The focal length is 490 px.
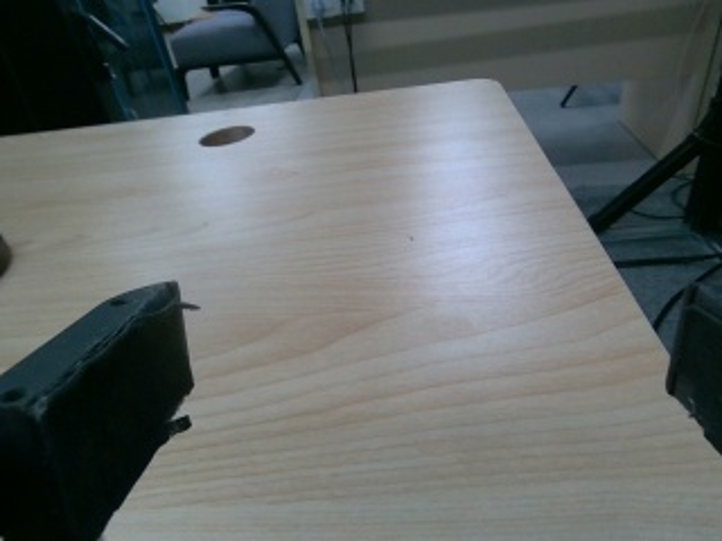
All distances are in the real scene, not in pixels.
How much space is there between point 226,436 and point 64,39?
157.3 cm

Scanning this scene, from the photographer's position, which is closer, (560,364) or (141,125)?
(560,364)

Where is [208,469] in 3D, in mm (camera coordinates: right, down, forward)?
(-49, 65, 161)

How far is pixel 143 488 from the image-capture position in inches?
6.27

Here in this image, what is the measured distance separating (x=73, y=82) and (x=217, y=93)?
2049mm

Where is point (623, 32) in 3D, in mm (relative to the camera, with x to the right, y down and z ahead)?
(770, -698, 1387)

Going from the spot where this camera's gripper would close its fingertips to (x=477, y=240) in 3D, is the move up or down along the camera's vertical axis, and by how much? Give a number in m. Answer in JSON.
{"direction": "up", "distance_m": 0.022}

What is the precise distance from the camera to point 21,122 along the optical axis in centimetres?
131.8

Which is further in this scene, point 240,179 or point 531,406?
point 240,179

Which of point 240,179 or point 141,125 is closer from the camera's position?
point 240,179

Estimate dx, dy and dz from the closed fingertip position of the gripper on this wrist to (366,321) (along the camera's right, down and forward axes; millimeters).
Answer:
(-12, 15, 98)

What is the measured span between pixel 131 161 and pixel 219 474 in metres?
0.340

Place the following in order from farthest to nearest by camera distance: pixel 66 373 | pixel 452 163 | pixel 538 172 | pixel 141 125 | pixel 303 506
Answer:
pixel 141 125 > pixel 452 163 > pixel 538 172 > pixel 303 506 > pixel 66 373

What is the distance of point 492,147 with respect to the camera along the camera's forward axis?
0.339 m

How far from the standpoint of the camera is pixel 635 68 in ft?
4.733

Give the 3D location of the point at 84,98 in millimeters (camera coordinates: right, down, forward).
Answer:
(-792, -496, 1443)

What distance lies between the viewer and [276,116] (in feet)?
1.545

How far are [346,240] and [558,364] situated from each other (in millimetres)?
132

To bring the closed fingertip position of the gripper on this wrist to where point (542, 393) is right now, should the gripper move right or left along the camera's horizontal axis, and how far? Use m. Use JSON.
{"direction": "right", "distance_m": 0.047}

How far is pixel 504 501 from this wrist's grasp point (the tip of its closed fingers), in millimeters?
70

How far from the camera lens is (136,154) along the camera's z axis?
43.5cm

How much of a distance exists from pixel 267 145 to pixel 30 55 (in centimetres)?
126.5

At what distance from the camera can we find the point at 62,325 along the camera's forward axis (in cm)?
23.9

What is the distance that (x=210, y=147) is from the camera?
1.388ft

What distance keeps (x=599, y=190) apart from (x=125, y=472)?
174.1 cm

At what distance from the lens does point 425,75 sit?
4.937ft

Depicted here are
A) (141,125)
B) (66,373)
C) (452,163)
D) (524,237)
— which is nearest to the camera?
(66,373)
